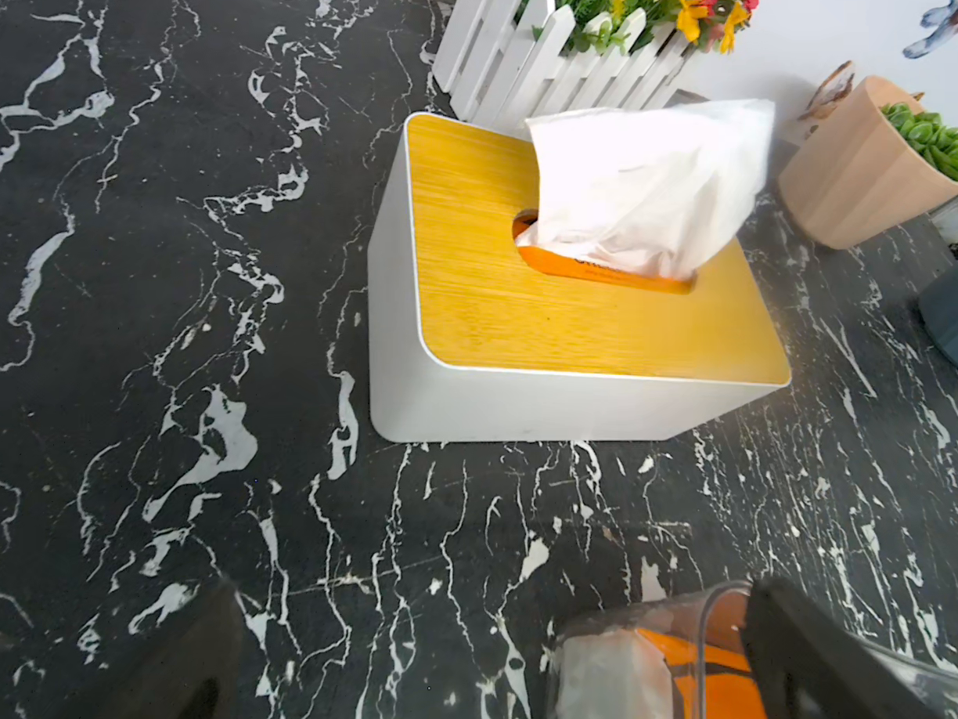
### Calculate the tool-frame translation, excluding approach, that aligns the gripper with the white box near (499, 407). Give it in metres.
left by 0.001 metres, down by 0.060 metres

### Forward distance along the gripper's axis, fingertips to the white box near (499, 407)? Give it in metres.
0.135 metres

